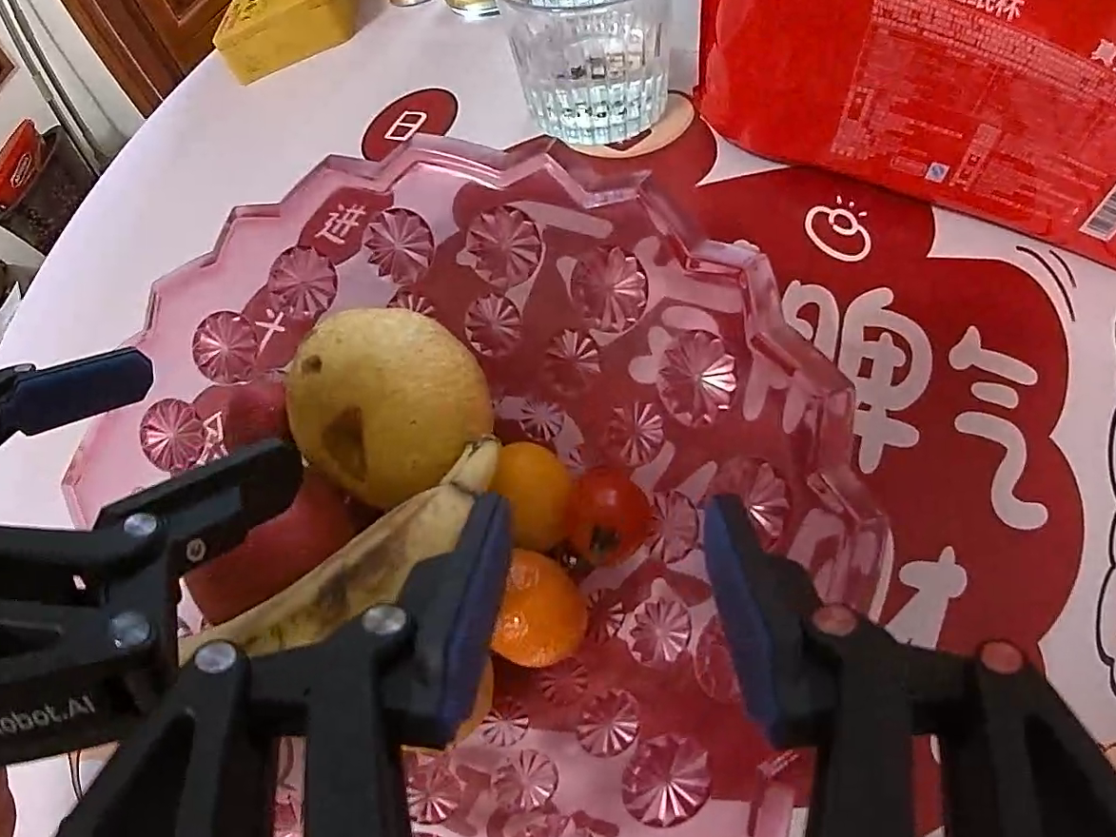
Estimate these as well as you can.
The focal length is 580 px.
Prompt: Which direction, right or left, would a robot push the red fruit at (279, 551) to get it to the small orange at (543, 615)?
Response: right

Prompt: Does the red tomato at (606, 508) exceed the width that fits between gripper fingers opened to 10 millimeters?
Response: yes

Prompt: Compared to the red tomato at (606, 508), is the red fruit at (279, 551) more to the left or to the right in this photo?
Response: left

